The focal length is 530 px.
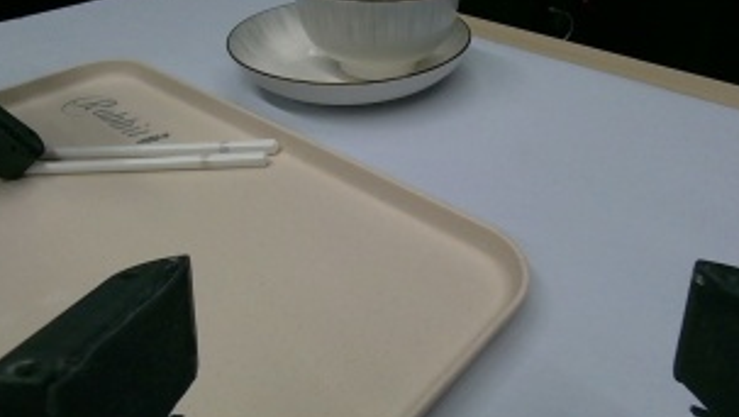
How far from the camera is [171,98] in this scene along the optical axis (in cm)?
38.2

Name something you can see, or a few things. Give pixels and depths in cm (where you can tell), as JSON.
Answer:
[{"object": "saucer", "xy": [269, 59]}, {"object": "ribbed white cup", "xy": [379, 6], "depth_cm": 32.7}]

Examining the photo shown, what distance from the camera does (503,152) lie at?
31.8 centimetres

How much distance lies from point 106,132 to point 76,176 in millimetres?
48

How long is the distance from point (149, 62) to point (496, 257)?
1.122 ft

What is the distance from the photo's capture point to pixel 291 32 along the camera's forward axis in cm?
42.7

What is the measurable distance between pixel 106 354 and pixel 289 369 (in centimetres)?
14.6

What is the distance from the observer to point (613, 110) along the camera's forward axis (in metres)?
0.350

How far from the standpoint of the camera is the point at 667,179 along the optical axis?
0.953 ft

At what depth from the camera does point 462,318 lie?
217mm

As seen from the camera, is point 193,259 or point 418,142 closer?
point 193,259

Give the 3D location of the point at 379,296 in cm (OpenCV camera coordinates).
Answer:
(0.4, 3.8, 22.8)

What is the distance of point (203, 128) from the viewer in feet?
1.141

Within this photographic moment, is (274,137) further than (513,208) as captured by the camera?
Yes

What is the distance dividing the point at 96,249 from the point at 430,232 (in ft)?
0.534

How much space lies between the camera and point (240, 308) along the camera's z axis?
0.226 meters

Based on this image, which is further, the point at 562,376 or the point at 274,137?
the point at 274,137

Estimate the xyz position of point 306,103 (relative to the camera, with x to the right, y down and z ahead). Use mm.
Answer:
(-44, -72, 374)
